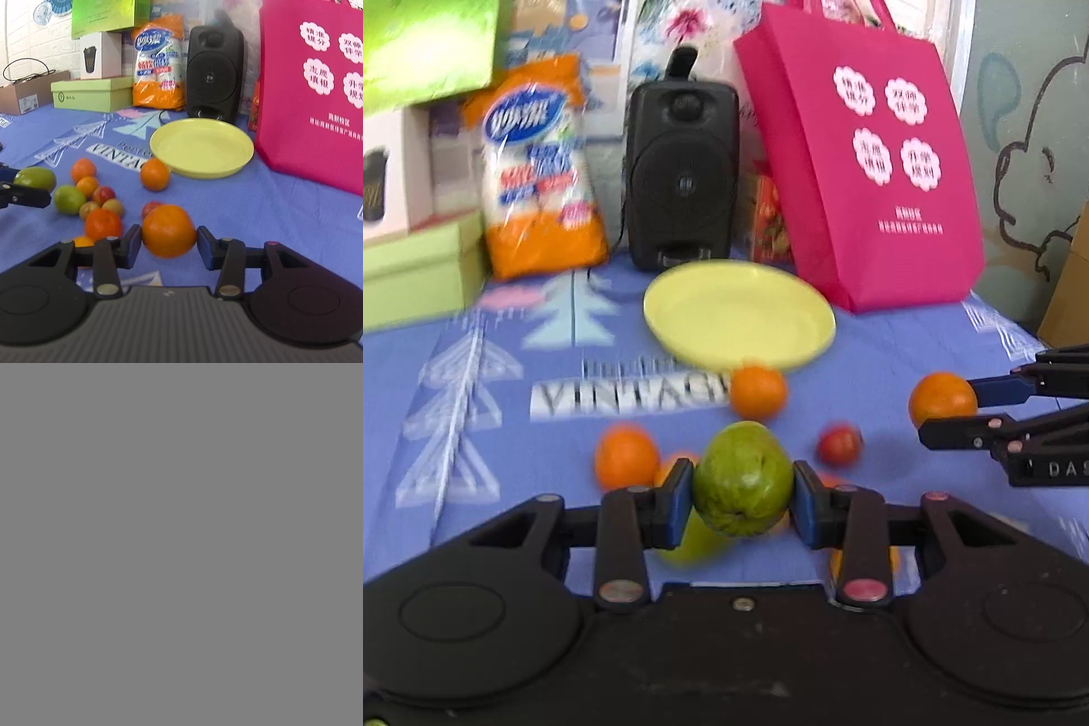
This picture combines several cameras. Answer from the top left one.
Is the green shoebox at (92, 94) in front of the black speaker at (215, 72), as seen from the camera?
No
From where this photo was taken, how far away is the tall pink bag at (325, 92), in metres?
0.281 metres from the camera.
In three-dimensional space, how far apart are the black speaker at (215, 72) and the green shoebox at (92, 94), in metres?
That's roughly 0.335 metres.
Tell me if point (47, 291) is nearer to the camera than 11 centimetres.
Yes
